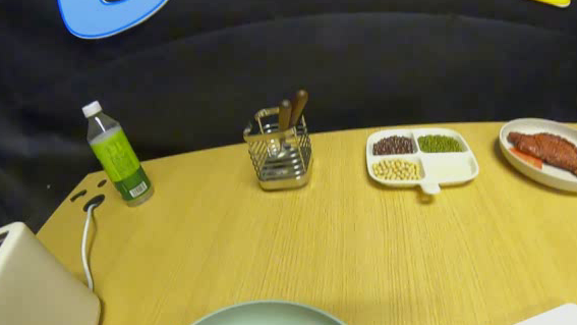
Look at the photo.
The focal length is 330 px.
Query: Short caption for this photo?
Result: Food and kitchen items on a table
Query: Calculate the distance from the point at (377,256) to the divided dish at (422,157). Answer in centimeters.
Result: They're about 21 cm apart.
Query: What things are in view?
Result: A bottle, a wire utensil basket, a divided dish of beans, a plate of food, a pale green round item and a white object with a cord are on a wooden table.
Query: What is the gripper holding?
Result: Nothing visible
Query: depth of the divided dish at (422,157)
Answer in centimeters.
Result: Depth: 47 cm.
Query: Tell me the distance from the viewpoint to the point at (377,256). Answer in centimeters.
Result: Roughly 34 cm.
Query: How far does the utensil caddy at (279,149) lie from the point of view of this shot, in centimeters?
Result: 48 cm or so.
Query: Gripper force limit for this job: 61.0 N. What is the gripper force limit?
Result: 61.0 N
